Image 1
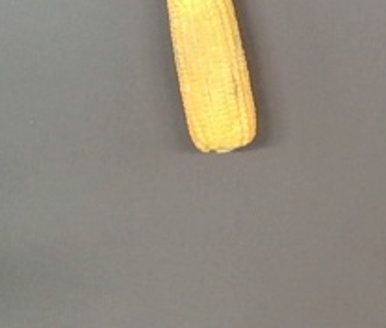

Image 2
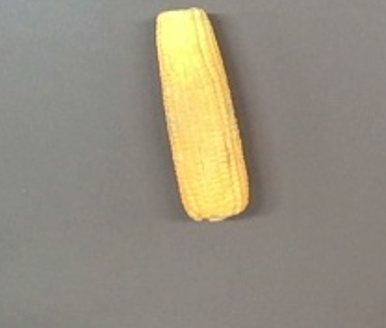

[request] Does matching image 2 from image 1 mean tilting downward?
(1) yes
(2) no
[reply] 2
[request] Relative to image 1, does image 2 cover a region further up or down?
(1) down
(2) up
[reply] 2
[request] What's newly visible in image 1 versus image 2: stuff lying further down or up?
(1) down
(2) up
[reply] 1
